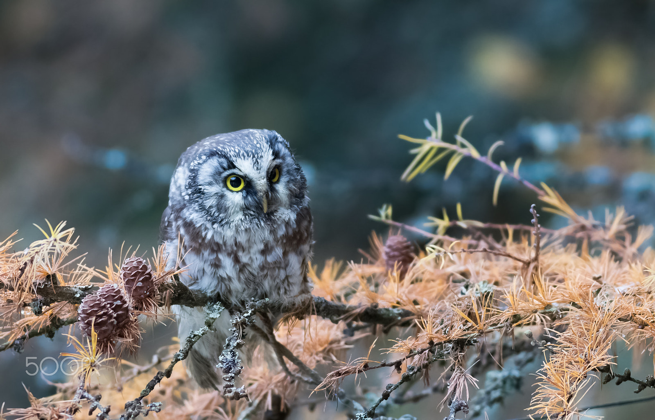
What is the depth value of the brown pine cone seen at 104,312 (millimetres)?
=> 367 mm
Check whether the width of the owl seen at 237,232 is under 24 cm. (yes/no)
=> yes
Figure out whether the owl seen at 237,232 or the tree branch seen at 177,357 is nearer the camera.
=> the tree branch
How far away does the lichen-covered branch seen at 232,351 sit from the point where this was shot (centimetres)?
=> 39.3 cm
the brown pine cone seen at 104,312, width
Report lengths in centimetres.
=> 3.1 cm
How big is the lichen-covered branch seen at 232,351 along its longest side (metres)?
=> 0.066 m
